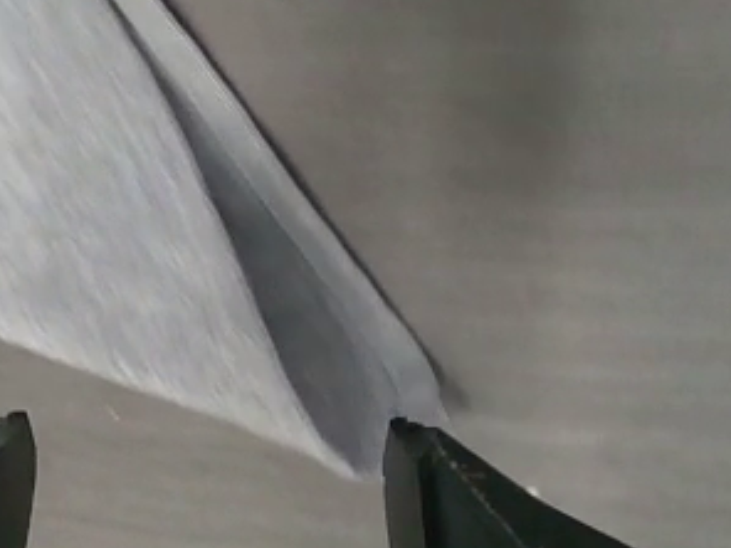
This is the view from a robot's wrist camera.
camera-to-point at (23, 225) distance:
23.9 centimeters
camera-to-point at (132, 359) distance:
24.6 centimeters
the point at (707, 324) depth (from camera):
20.9 centimeters
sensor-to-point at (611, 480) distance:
22.7 centimeters
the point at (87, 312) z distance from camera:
24.5 centimeters
